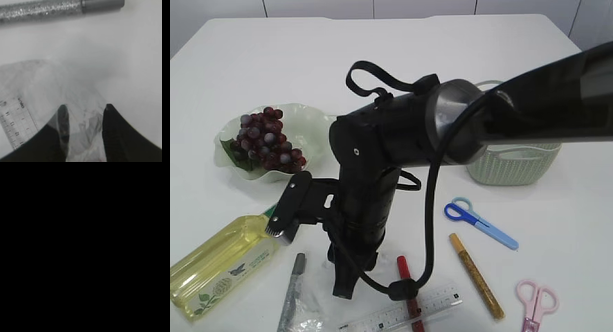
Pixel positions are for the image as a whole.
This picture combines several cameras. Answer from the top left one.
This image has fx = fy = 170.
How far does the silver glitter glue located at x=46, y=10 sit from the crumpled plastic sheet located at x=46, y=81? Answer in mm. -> Approx. 58 mm
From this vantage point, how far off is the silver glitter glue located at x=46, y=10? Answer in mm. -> Approx. 128 mm
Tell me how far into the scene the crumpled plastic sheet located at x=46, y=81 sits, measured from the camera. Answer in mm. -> Approx. 146 mm
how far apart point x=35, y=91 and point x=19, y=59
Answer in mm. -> Approx. 32 mm
